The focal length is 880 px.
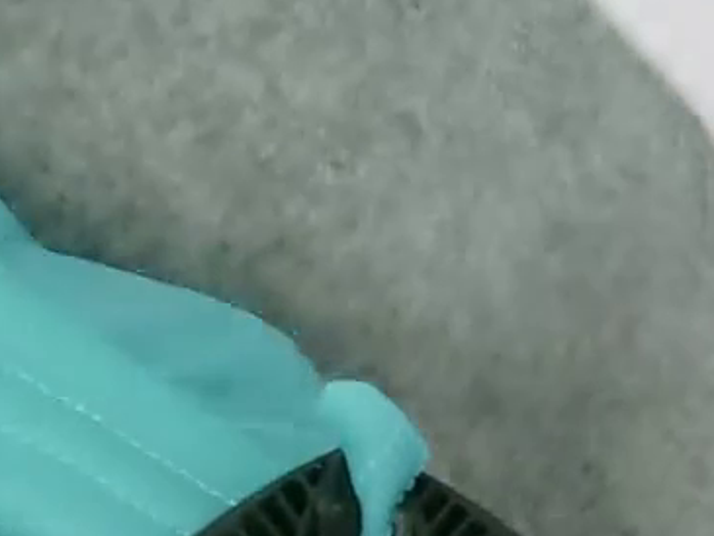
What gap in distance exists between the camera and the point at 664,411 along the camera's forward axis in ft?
1.040

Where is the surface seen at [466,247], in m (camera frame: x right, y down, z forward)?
(0.037, -0.007, 0.299)

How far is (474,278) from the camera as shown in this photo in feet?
0.979

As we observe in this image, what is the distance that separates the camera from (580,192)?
0.316 meters

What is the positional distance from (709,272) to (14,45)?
248 mm

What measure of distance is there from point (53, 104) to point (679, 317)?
224 millimetres

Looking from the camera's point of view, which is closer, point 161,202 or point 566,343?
point 161,202

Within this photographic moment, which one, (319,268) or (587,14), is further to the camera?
(587,14)

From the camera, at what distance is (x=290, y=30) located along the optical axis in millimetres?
287

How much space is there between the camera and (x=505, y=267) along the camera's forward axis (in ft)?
0.992

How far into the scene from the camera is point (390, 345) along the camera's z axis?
0.937ft

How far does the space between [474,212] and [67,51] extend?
133 mm

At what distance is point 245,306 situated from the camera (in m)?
0.273

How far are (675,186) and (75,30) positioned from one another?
0.214 meters

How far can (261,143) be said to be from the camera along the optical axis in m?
0.280

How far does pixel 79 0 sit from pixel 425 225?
122mm

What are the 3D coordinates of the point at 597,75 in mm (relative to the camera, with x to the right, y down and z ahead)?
(88, -71, 323)

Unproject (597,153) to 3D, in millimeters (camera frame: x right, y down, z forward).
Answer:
(88, -42, 320)

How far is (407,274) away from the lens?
0.954 ft

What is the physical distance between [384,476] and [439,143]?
0.618ft

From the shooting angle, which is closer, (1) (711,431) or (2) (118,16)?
(2) (118,16)
